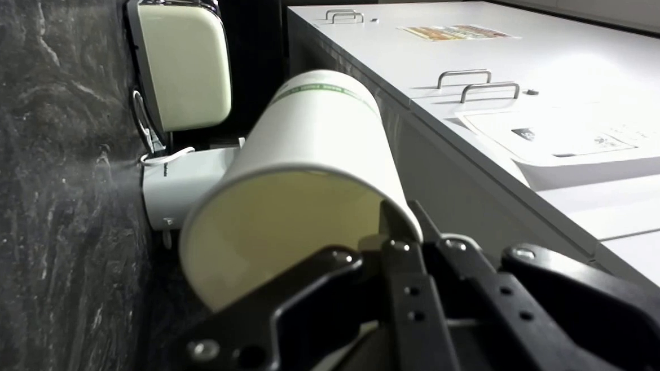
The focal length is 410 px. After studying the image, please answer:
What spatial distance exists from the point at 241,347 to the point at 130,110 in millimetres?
724

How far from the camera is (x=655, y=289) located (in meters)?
0.334

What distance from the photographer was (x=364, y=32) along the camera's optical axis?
122.4 cm

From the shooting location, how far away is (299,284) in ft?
0.350

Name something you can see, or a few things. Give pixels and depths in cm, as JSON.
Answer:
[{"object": "cream toaster", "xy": [186, 67], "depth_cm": 83.1}, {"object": "cup", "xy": [321, 135], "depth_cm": 15.0}, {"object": "dark counter", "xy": [45, 204], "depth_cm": 35.0}, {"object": "pale appliance", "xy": [180, 193], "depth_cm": 74.0}]

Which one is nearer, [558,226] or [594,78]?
[558,226]

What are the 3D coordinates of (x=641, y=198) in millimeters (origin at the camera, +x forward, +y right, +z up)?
(442, 328, -13)

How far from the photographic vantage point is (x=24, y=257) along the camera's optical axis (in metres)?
0.304

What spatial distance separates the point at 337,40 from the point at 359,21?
33.3 centimetres

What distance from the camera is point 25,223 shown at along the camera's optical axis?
0.311m

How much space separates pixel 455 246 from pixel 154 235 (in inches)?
29.44

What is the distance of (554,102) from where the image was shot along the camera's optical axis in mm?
687

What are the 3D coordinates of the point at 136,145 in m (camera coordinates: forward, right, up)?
(0.725, -0.340, 0.071)

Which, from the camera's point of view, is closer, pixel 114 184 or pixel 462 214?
pixel 114 184

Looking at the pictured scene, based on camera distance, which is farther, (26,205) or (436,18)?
(436,18)

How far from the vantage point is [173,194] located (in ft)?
2.417

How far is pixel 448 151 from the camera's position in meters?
0.616

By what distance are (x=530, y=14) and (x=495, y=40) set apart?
24.12 inches
